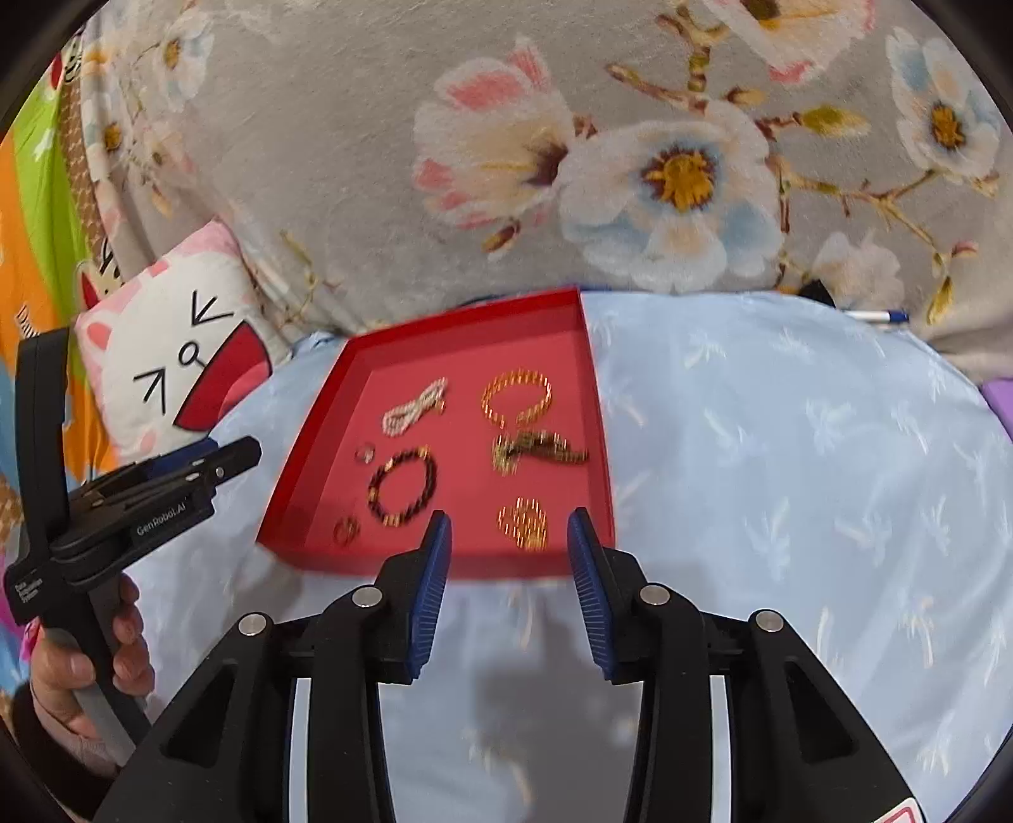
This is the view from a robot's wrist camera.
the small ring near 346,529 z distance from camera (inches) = 11
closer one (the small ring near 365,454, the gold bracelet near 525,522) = gold bracelet
